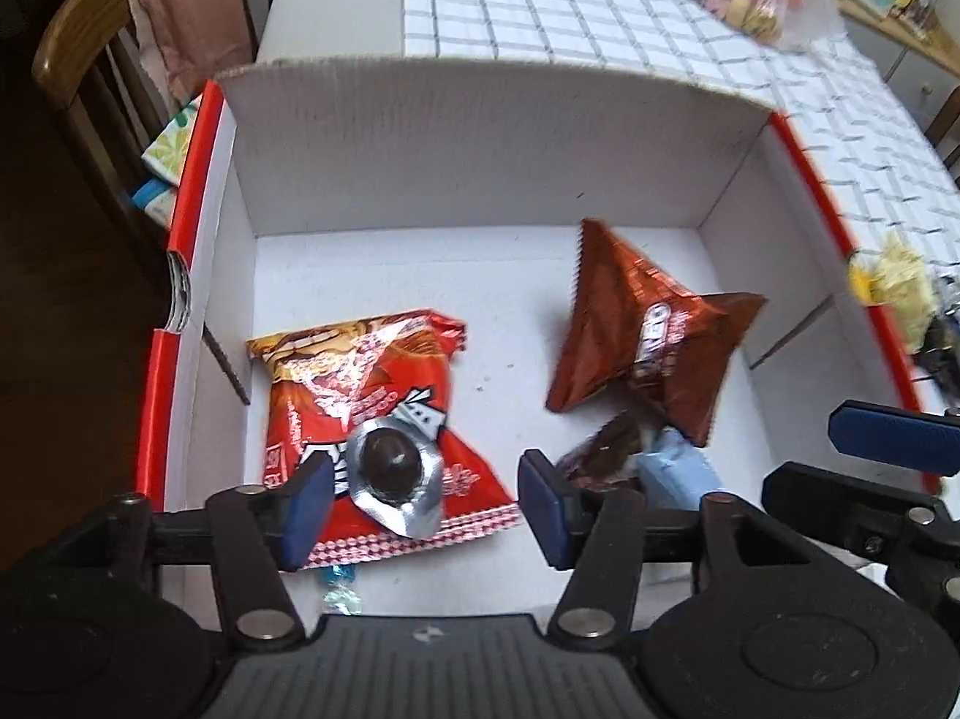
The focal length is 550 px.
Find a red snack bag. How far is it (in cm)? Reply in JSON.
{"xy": [337, 377], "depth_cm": 21.9}
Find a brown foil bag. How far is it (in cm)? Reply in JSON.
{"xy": [637, 324], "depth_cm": 22.1}
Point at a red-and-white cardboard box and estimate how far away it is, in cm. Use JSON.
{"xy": [345, 189], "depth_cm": 26.7}
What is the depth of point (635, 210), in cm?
29.7
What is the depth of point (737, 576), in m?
0.062
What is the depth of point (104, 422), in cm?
93.4
